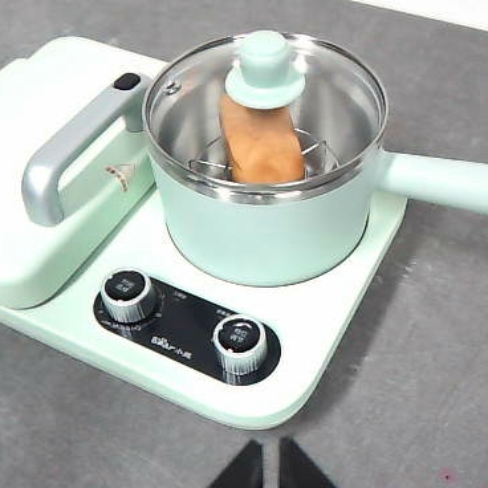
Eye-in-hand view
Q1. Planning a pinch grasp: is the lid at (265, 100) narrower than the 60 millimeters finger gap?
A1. Nope.

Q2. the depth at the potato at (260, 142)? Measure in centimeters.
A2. Roughly 38.1 centimeters.

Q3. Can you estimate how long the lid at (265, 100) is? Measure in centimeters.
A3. Roughly 15.3 centimeters.

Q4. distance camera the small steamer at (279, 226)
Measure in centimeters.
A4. Roughly 36.2 centimeters.

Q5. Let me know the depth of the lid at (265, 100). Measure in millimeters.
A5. Roughly 362 millimeters.

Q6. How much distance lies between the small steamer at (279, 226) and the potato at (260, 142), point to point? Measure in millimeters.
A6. Roughly 60 millimeters.

